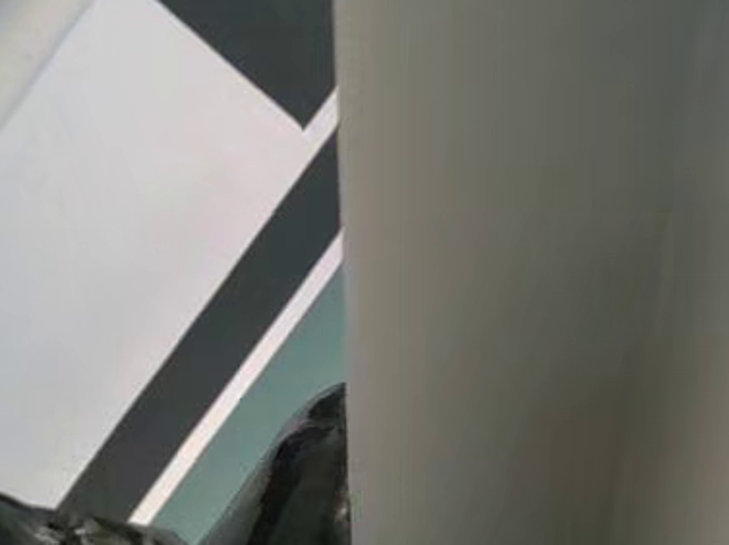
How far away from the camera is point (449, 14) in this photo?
52mm

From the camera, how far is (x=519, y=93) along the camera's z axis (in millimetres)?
51

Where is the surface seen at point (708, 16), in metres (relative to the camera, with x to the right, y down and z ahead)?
(0.021, -0.016, 0.047)

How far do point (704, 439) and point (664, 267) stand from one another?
14 millimetres

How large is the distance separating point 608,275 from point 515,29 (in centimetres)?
1.7

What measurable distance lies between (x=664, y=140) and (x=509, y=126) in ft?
0.033

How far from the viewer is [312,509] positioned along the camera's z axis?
0.063 meters

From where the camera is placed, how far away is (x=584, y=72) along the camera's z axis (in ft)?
0.163

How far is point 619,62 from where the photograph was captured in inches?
1.92

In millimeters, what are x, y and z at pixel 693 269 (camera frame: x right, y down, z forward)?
(22, 0, 51)

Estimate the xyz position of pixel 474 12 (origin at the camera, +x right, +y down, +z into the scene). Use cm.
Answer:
(0.7, -1.7, 5.1)

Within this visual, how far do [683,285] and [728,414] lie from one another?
1.1 cm

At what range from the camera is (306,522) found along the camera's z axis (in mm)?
62

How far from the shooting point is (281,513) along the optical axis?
0.063 meters

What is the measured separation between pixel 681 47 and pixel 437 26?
0.052ft

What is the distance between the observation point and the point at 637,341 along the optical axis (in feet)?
0.173

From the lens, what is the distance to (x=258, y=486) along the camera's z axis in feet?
0.221
